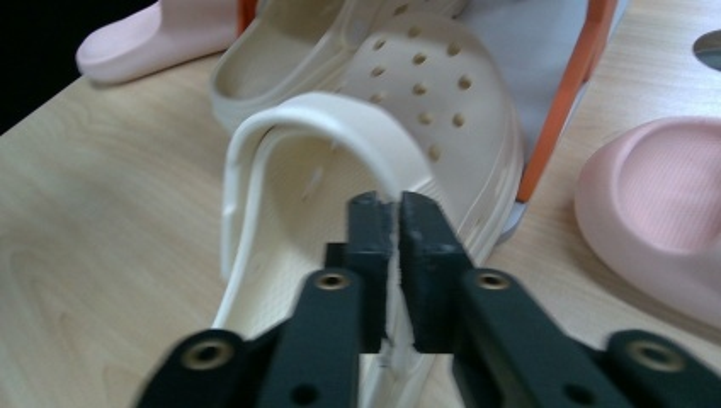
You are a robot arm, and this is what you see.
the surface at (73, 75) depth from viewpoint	44.4cm.
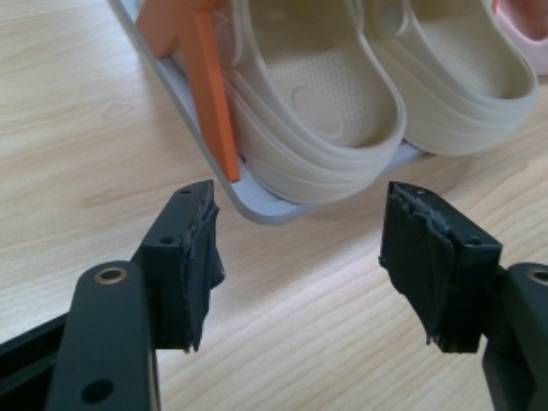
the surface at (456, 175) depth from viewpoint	27.5cm.
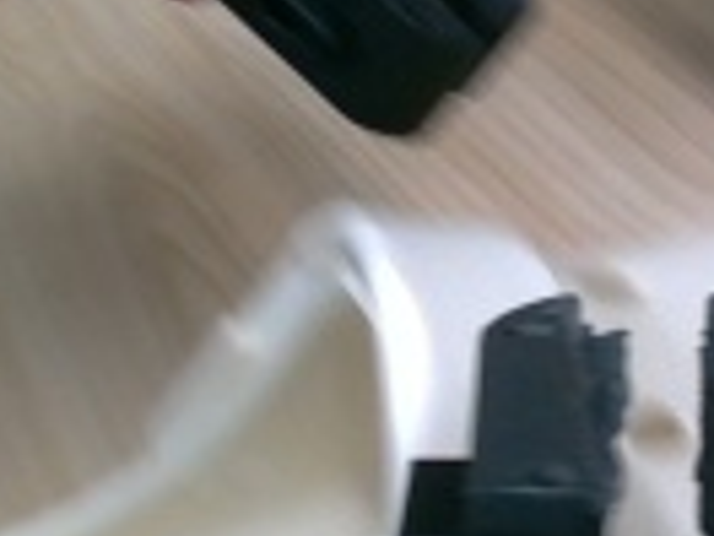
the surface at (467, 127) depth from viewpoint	30.6cm.
